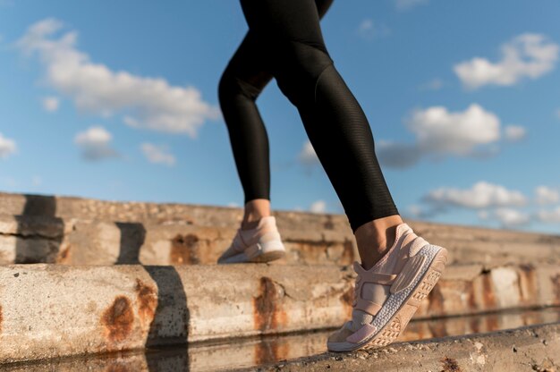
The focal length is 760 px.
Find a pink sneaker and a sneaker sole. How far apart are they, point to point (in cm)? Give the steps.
Pink sneaker: pixel (390, 291), depth ~ 119.9 cm
Sneaker sole: pixel (403, 308), depth ~ 119.0 cm
Gap in the image plane ~ 3.1 cm
Depth gap = 119.9 - 119.0 = 0.9 cm
Straight-line distance = sqrt(gap in the image plane**2 + depth gap**2) = sqrt(3.1**2 + 0.9**2) = 3.2 cm
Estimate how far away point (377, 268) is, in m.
1.21
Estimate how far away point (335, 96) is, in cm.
124.3
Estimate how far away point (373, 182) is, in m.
1.21
